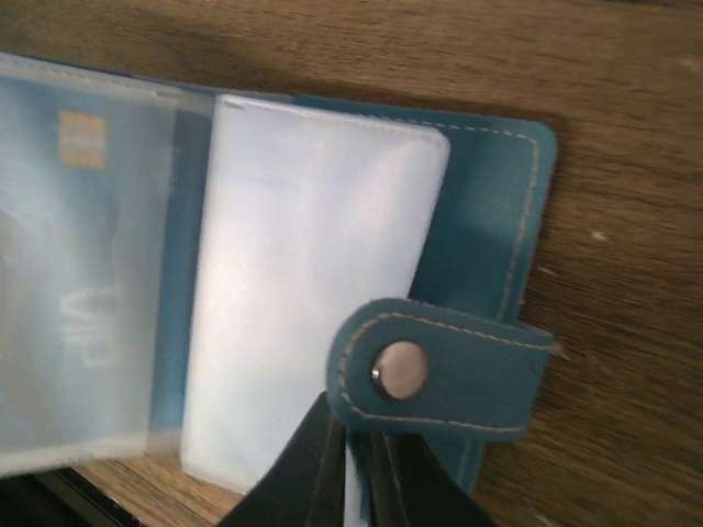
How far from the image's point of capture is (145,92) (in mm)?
91

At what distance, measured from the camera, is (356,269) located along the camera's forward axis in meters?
0.091

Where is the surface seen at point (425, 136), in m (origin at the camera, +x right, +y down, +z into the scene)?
(0.016, -0.026, 0.087)

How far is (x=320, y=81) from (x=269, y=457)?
0.096 m

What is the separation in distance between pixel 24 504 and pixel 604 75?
247 mm

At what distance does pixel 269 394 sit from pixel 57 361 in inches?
1.93

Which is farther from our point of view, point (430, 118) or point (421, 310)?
point (430, 118)

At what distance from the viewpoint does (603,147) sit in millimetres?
89

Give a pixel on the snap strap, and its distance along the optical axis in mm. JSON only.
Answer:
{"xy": [439, 368], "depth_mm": 72}

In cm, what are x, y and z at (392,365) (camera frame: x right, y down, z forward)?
(0.7, 1.6, 6.9)

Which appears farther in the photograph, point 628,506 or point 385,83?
point 385,83

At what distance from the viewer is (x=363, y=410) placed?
0.070 m

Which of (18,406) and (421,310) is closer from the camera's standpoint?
(421,310)

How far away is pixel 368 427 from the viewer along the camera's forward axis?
2.79 inches

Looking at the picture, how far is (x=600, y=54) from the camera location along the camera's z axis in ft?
0.291

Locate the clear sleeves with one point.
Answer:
(308,307)

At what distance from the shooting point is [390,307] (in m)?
0.069

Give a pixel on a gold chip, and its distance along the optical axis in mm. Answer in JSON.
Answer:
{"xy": [82, 139], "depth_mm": 89}

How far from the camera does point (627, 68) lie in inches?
3.42

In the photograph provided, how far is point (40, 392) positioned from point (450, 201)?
0.102 meters
